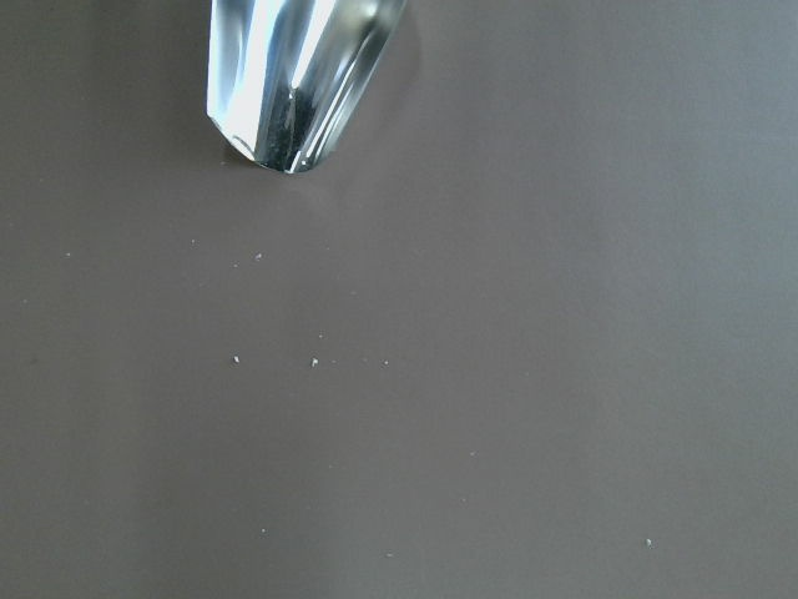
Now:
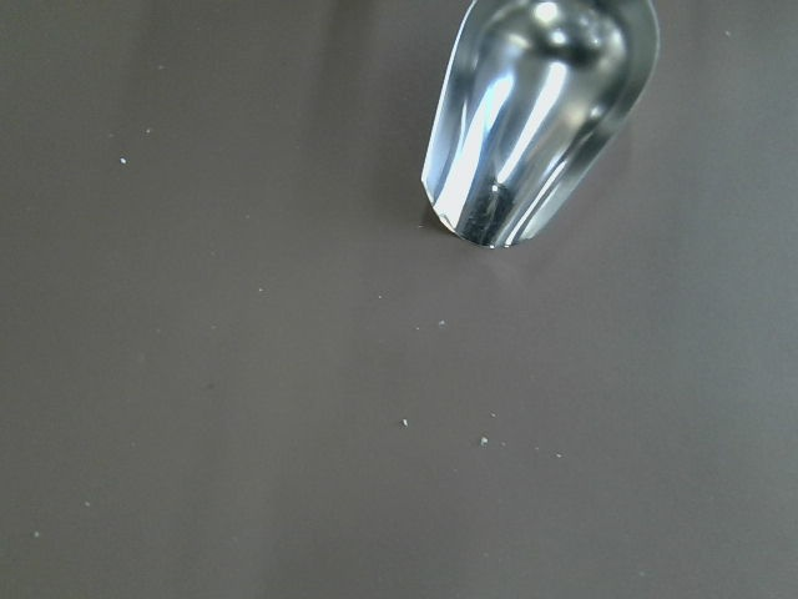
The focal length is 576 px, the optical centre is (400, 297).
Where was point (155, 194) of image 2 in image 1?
out of view
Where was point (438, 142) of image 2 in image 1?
[216, 63]
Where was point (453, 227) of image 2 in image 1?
[251, 154]
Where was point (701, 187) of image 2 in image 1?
[489, 76]
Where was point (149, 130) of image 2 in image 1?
out of view
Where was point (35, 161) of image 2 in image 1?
out of view
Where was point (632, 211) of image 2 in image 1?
[428, 109]
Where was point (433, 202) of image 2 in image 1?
[224, 127]
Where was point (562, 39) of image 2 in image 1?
out of view
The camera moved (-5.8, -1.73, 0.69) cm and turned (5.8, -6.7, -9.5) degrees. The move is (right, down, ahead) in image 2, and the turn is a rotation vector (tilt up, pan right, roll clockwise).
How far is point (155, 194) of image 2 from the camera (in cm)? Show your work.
Same point in image 1: out of view, so can't triangulate
Depth by eye ≈ 33.9 cm
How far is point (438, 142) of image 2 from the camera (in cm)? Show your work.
Same point in image 1: (216, 63)
Lens distortion: small
Without the rotation = (216, 63) rotated by (-5.8, 6.7, 9.5) degrees = (326, 113)
Parallax in x = 326 - 438 = -112 px
Pixels from centre = 326 - 400 = -74 px
Depth = (focal length * move right - pixels from centre * move ahead) / parallax = (576 * (-5.8) - (-74) * 0.69) / (-112) = (-3340.8 - (-51.06)) / (-112) = -3289.74 / (-112) = 29.4 cm
